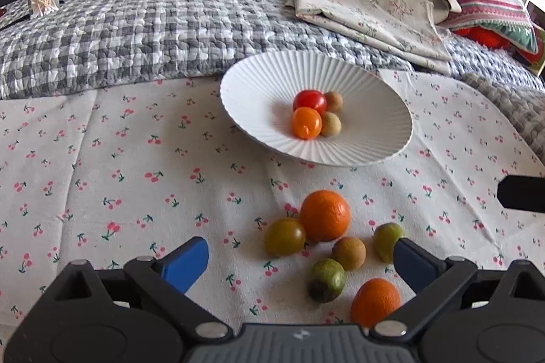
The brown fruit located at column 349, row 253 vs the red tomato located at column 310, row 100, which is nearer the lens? Looks like the brown fruit.
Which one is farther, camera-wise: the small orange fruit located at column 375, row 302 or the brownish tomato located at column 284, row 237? That would be the brownish tomato.
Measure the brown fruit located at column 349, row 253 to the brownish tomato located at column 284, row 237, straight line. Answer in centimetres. Roughly 5.0 cm.
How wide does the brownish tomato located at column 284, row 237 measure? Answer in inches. Around 1.3 in, I'd say.
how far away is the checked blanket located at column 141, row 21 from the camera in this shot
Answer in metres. 0.352 m or so.
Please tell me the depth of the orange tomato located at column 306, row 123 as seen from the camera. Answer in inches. 12.0 in from the camera.
